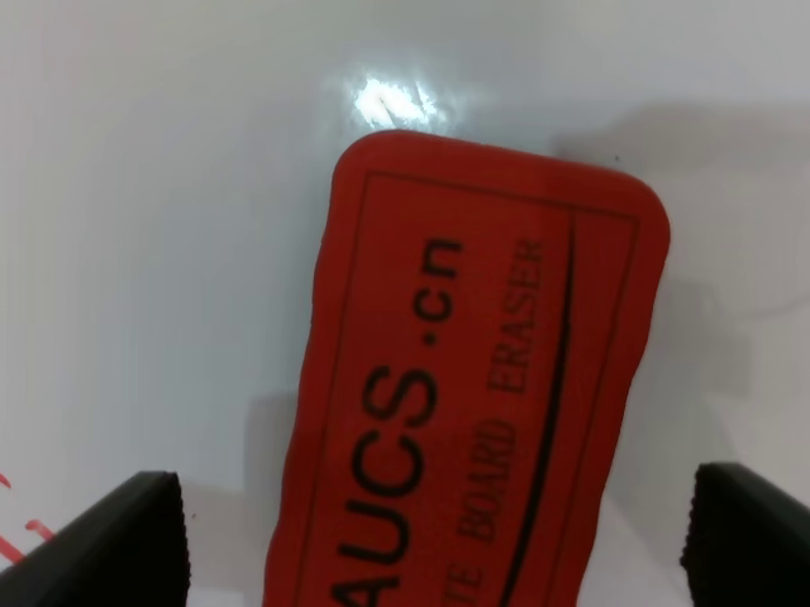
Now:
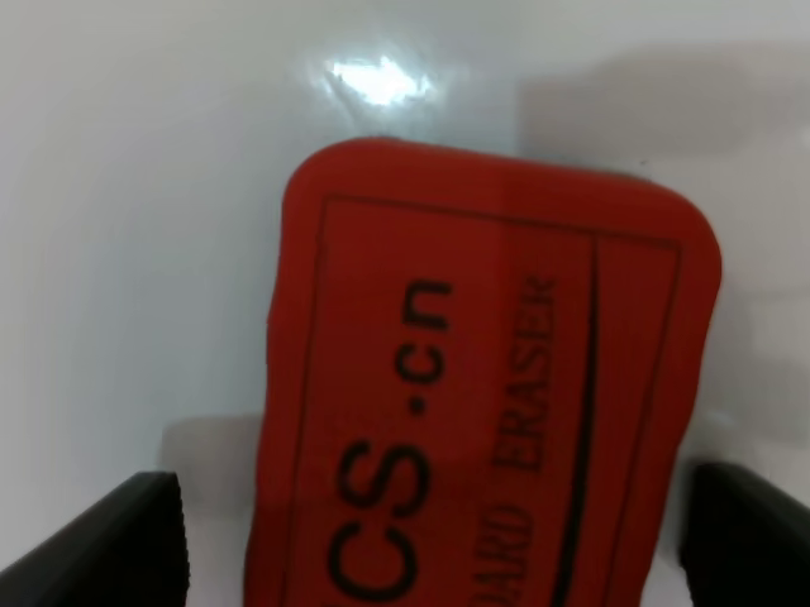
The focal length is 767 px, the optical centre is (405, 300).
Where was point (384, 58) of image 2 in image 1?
[417, 82]
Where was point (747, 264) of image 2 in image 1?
[702, 251]
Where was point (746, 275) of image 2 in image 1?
[701, 259]
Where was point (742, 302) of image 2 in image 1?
[698, 281]
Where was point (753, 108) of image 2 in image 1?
[706, 127]
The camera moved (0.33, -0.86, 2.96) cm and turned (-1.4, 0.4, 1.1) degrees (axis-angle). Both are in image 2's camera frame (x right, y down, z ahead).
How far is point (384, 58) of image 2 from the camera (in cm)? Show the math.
Match in image 1: (417, 82)
Lens distortion: small
Without the rotation = (417, 82) rotated by (1.4, -0.4, -1.1) degrees = (407, 61)
Parallax in x = 407 - 384 = 23 px
Pixels from centre = 407 - 405 = 2 px
Depth = (focal length · move right - pixels from centre · move ahead) / parallax = (767 · 0.33 - 2 · 2.96) / 23 = (253.11 - 5.92) / 23 = 247.19 / 23 = 10.7 cm
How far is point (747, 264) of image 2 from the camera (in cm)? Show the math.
Match in image 1: (702, 251)
Lens distortion: small
Without the rotation = (702, 251) rotated by (1.4, -0.4, -1.1) degrees = (695, 227)
Parallax in x = 695 - 747 = -52 px
Pixels from centre = 695 - 405 = 290 px
Depth = (focal length · move right - pixels from centre · move ahead) / parallax = (767 · 0.33 - 290 · 2.96) / (-52) = (253.11 - 858.4) / (-52) = -605.29 / (-52) = 11.6 cm
